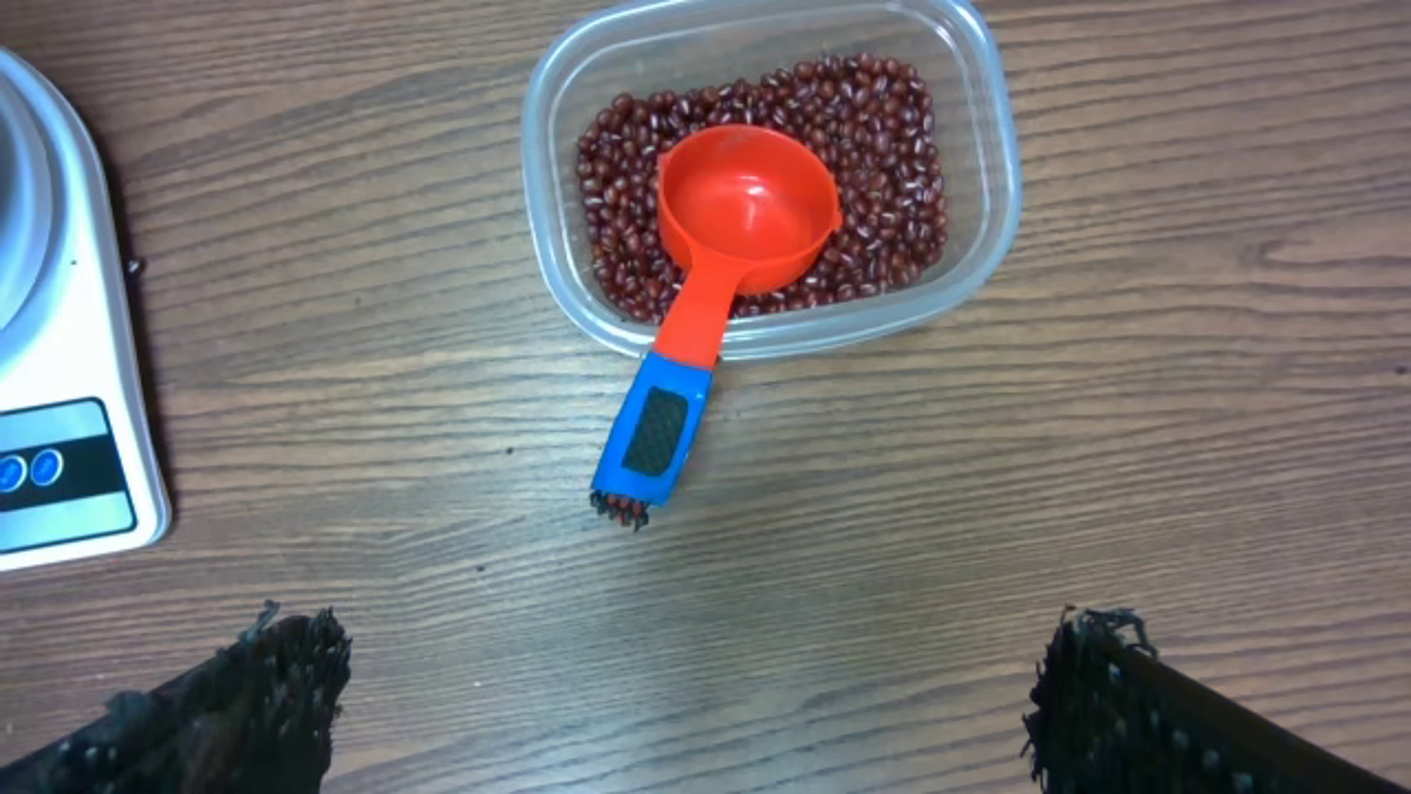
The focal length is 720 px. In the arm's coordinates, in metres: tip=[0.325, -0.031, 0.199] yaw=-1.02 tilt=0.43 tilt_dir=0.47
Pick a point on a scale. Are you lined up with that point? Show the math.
Scale: pixel (84, 506)
Where the gripper would land: (683, 474)
Error right in the image ≈ -0.241 m
Error up in the image ≈ -0.012 m
Image right, in the arm's axes = (cos(yaw), sin(yaw)) = (cos(-1.02), sin(-1.02)) = (0.523, -0.852)
Image up, in the arm's axes = (-sin(yaw), cos(yaw)) = (0.852, 0.523)
Move = error right × image right + error up × image up = -0.241 × (0.523, -0.852) + (-0.012) × (0.852, 0.523) = (-0.136, 0.199) m
New position = tip + move = (0.325, -0.031) + (-0.136, 0.199) = (0.189, 0.168) m
Distance to move = √((-0.136)² + 0.199²) = 0.241 m
Lined up (within 0.02 m)? 0.241 ≥ 0.02, so no
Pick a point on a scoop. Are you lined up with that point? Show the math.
Scoop: pixel (746, 195)
Where the gripper would land: (683, 474)
Error right in the image ≈ 0.023 m
Error up in the image ≈ 0.110 m
Image right, in the arm's axes = (cos(yaw), sin(yaw)) = (cos(-1.02), sin(-1.02)) = (0.523, -0.852)
Image up, in the arm's axes = (-sin(yaw), cos(yaw)) = (0.852, 0.523)
Move = error right × image right + error up × image up = 0.023 × (0.523, -0.852) + 0.110 × (0.852, 0.523) = (0.106, 0.038) m
New position = tip + move = (0.325, -0.031) + (0.106, 0.038) = (0.431, 0.007) m
Distance to move = √(0.106² + 0.038²) = 0.113 m
Lined up (within 0.02 m)? 0.113 ≥ 0.02, so no
